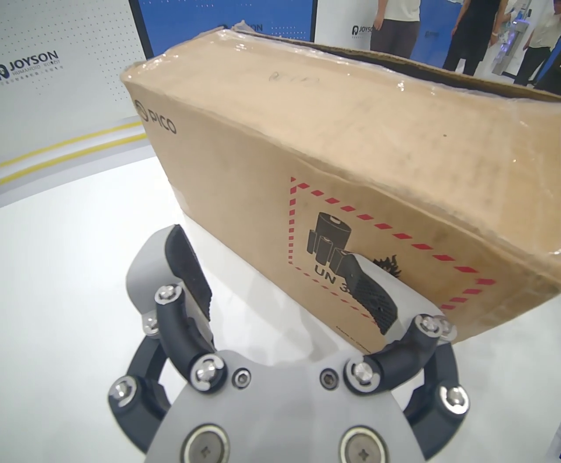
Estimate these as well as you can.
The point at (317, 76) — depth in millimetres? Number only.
131

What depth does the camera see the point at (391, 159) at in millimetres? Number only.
88

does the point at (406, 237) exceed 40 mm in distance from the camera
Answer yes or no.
Yes

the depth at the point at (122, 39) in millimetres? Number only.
1301

